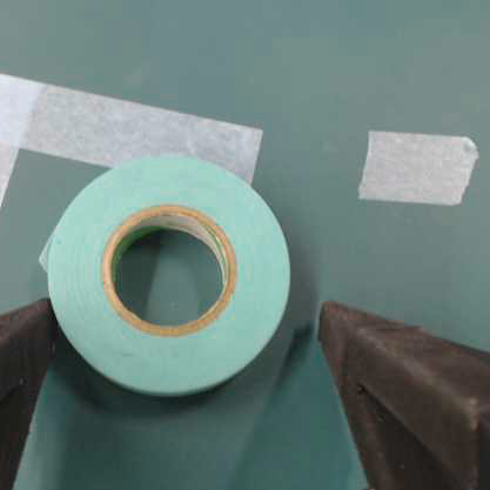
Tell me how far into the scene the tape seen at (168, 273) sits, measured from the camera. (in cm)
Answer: about 18.0 centimeters
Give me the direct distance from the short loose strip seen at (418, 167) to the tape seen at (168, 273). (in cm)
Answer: about 6.7 centimeters
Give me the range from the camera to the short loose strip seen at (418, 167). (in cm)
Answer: about 18.6 centimeters
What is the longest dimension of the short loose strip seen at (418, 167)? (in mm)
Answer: about 26 millimeters
